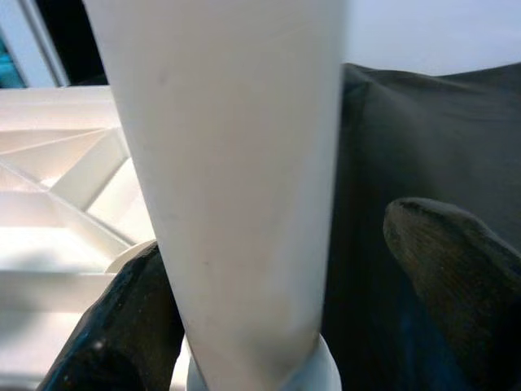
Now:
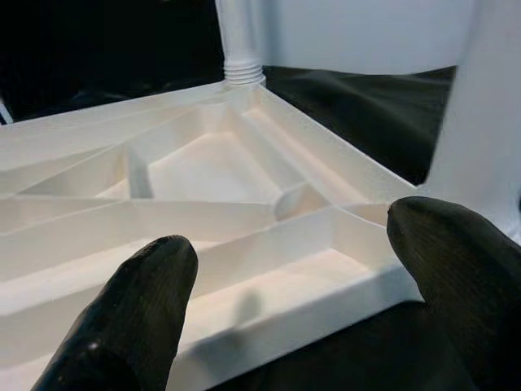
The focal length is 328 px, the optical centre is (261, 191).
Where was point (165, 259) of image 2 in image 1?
on the gripper
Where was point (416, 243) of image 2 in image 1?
on the gripper
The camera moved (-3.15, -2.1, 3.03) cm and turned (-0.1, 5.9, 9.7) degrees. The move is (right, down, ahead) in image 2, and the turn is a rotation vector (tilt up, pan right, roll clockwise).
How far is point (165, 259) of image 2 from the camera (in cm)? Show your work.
In image 1: it moves with the camera, so can't triangulate
Estimated depth ≈ 8.3 cm
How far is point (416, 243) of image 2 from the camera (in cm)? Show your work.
In image 1: it moves with the camera, so can't triangulate
Estimated depth ≈ 8.7 cm
